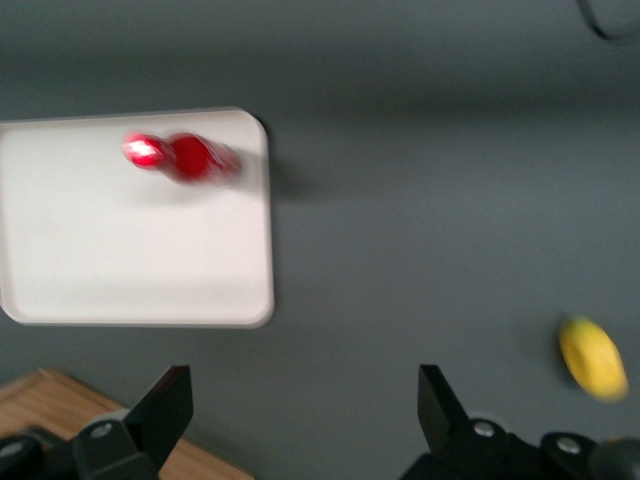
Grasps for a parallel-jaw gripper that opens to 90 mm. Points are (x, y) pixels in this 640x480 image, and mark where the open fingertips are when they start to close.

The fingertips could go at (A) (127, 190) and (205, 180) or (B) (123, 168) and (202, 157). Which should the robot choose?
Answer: B

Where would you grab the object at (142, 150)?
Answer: [[169, 112], [171, 200]]

